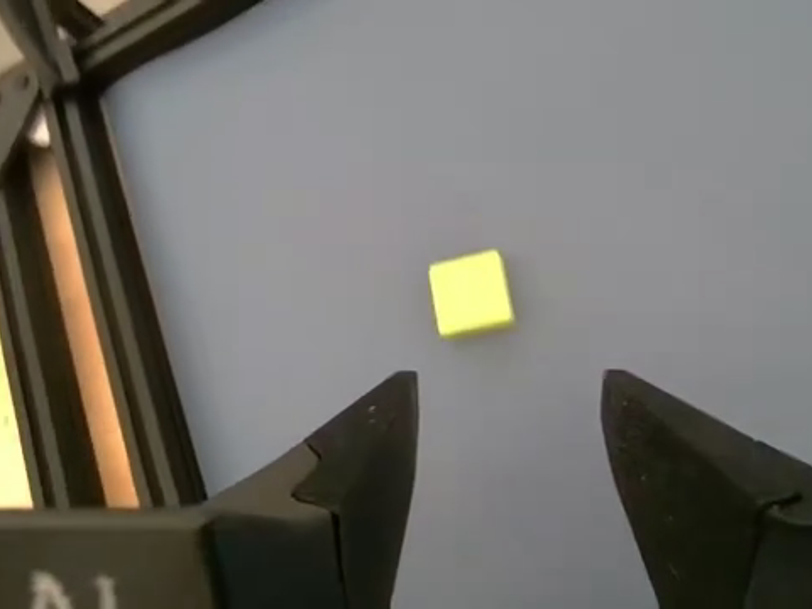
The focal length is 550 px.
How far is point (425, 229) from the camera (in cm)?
25.6
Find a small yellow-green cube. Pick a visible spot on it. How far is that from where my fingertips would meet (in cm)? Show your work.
Where the fingertips would meet: pixel (510, 405), depth: about 11.0 cm
Small yellow-green cube: pixel (472, 291), depth: about 23.0 cm
Ahead = object depth - fingertip depth = 23.0 - 11.0 = 12.0 cm
Right of the fingertips: about -0.5 cm
Down from the fingertips: about -2.7 cm
Straight-line distance = sqrt(ahead^2 + right^2 + down^2) = sqrt(12.0^2 + (-0.5)^2 + (-2.7)^2) = 12.3 cm
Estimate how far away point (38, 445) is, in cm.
25.7
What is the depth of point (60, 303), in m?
0.278
